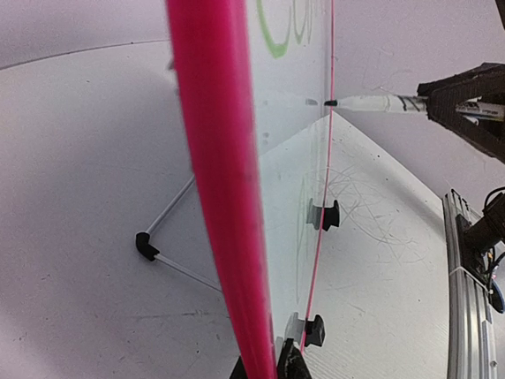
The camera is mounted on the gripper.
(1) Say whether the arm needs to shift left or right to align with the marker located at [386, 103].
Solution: right
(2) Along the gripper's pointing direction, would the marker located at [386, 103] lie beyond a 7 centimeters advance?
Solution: yes
